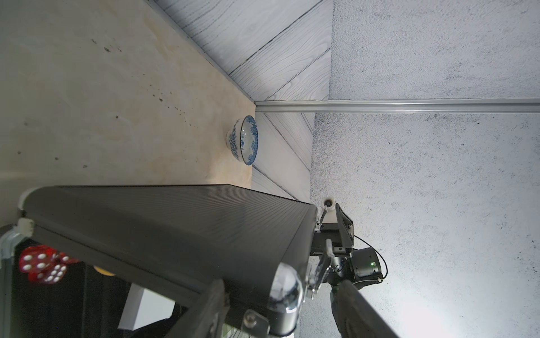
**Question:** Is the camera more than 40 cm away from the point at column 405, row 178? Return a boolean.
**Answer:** True

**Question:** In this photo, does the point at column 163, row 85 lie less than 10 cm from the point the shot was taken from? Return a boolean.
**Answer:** False

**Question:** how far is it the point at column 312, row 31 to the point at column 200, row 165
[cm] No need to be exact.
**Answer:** 32

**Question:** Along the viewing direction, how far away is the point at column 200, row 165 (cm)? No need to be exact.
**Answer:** 39

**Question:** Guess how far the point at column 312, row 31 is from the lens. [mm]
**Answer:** 336

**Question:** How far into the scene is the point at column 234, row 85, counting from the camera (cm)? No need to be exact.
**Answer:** 50

